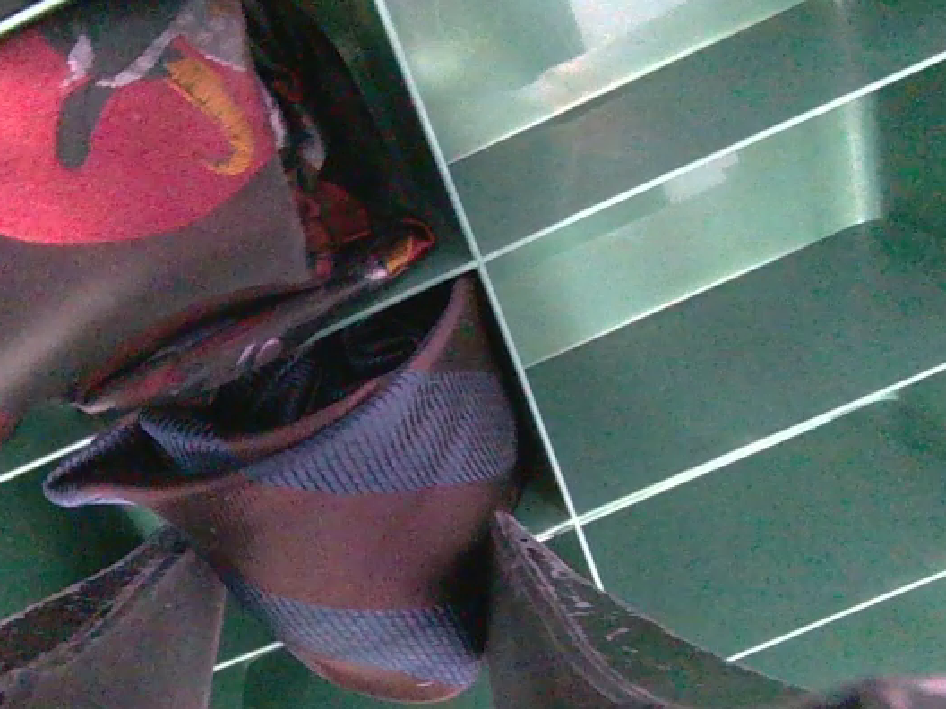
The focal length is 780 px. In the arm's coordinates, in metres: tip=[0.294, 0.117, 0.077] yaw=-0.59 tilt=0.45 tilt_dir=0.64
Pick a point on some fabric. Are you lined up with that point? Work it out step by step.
Fabric: pixel (328, 478)
Going straight down, the gripper lands at: (355, 521)
Gap right in the picture ≈ -0.007 m
Gap up in the picture ≈ 0.024 m
Picture right, in the arm's axes = (cos(yaw), sin(yaw)) = (cos(-0.59), sin(-0.59)) = (0.831, -0.556)
Picture up, in the arm's axes = (-sin(yaw), cos(yaw)) = (0.556, 0.831)
Move = gap right × picture right + gap up × picture up = -0.007 × (0.831, -0.556) + 0.024 × (0.556, 0.831) = (0.008, 0.024) m
New position = tip + move = (0.294, 0.117) + (0.008, 0.024) = (0.302, 0.141) m
Length of the move = √(0.008² + 0.024²) = 0.025 m
Lined up (within 0.02 m)? 0.025 ≥ 0.02, so no
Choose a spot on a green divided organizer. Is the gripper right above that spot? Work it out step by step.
Green divided organizer: pixel (787, 201)
Going straight down, the gripper lands at: (355, 521)
Gap right in the picture ≈ 0.121 m
Gap up in the picture ≈ 0.048 m
Picture right, in the arm's axes = (cos(yaw), sin(yaw)) = (cos(-0.59), sin(-0.59)) = (0.831, -0.556)
Picture up, in the arm's axes = (-sin(yaw), cos(yaw)) = (0.556, 0.831)
Move = gap right × picture right + gap up × picture up = 0.121 × (0.831, -0.556) + 0.048 × (0.556, 0.831) = (0.127, -0.027) m
New position = tip + move = (0.294, 0.117) + (0.127, -0.027) = (0.421, 0.090) m
Length of the move = √(0.127² + (-0.027)²) = 0.130 m
Lined up (within 0.02 m)? 0.130 ≥ 0.02, so no
